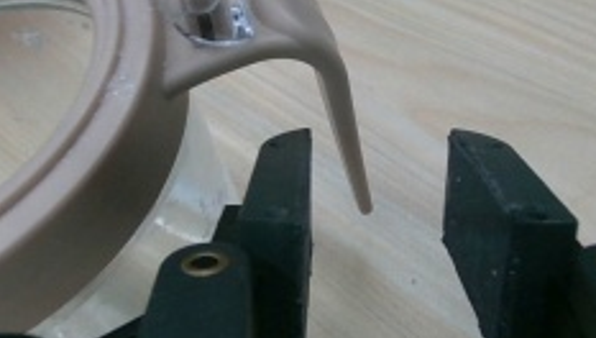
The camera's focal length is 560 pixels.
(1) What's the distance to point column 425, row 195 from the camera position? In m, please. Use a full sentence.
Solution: Point column 425, row 195 appears at a camera distance of 0.166 m.
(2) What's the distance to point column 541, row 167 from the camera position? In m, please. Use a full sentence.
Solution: Point column 541, row 167 appears at a camera distance of 0.165 m.
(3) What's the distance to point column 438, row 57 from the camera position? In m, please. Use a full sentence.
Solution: Point column 438, row 57 appears at a camera distance of 0.195 m.
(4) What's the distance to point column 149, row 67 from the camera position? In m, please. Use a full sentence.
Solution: Point column 149, row 67 appears at a camera distance of 0.079 m.
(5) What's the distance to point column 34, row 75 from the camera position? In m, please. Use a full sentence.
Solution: Point column 34, row 75 appears at a camera distance of 0.217 m.
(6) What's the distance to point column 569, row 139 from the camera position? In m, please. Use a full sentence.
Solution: Point column 569, row 139 appears at a camera distance of 0.169 m.
